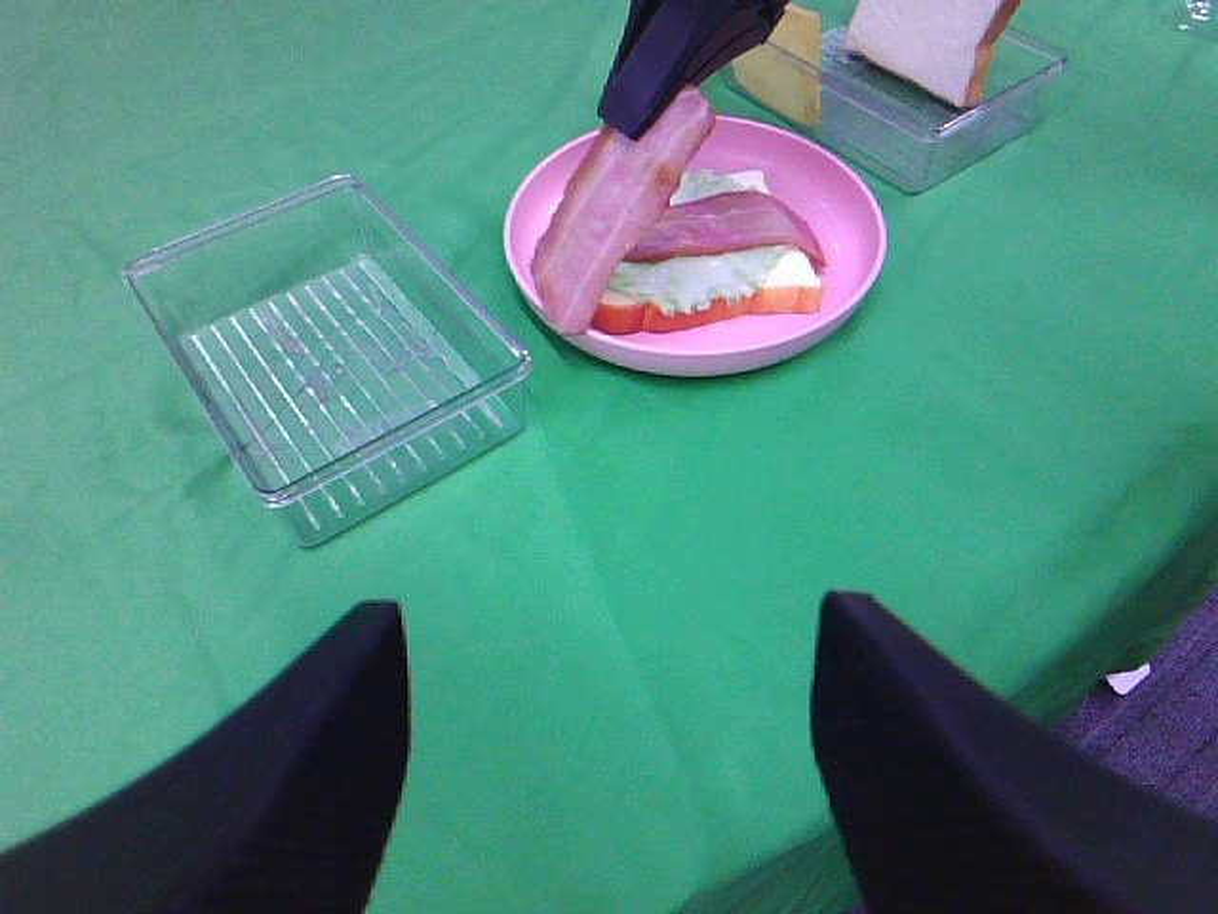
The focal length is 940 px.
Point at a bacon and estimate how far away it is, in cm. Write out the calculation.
Pixel: (623, 181)
Edge pixels: (544, 310), (684, 88)
Apparent size = sqrt((684 - 544)**2 + (310 - 88)**2) = 262 px
Actual size ~ 12.7 cm
Depth = focal length * actual size / apparent size = 940 * 12.7 / 262 = 45.6 cm
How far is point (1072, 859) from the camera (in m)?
0.064
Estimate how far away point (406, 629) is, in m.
0.401
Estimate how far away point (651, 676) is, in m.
0.384
